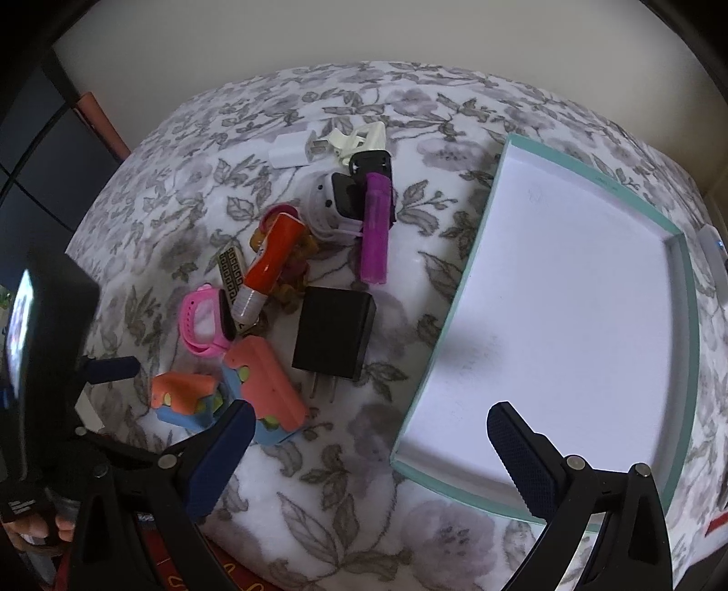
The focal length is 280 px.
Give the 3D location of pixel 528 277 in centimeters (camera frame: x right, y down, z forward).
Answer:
(11.5, -3.1, 17.7)

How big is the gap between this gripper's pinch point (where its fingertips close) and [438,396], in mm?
53

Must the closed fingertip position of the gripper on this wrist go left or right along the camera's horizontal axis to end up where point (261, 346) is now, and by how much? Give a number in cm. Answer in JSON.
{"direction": "left", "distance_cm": 7.0}

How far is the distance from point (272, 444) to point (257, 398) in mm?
30

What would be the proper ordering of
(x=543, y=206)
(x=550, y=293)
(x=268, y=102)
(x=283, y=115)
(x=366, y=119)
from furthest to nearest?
1. (x=268, y=102)
2. (x=283, y=115)
3. (x=366, y=119)
4. (x=543, y=206)
5. (x=550, y=293)

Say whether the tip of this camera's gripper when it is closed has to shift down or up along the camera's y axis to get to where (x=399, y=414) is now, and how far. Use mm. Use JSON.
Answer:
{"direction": "down", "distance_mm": 21}

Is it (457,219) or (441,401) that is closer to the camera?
(441,401)

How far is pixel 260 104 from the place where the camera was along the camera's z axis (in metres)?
0.34

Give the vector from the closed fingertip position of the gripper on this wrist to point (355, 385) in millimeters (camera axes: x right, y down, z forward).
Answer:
(-10, 5, 44)

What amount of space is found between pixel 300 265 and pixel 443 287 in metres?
0.10

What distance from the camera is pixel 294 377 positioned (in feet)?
0.59

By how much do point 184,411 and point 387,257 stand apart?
18.4 centimetres

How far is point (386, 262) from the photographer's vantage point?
0.20 meters

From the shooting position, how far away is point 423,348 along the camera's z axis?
0.18 meters

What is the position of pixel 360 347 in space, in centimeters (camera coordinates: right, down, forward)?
(-0.5, 1.5, 15.7)

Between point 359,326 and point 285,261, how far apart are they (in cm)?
6.3

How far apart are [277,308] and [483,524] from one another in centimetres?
20.7

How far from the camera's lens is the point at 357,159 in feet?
0.65

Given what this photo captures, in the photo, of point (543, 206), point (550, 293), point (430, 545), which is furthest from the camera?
point (543, 206)

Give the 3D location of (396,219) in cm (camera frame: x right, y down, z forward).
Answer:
(2.2, -8.0, 21.2)

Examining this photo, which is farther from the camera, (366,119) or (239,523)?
(366,119)

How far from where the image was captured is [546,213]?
194 mm

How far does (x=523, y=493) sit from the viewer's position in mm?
70

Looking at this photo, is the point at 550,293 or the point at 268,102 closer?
the point at 550,293

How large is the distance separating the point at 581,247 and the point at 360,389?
210mm

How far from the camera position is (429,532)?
133 mm

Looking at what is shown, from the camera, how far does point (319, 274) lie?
8.03 inches
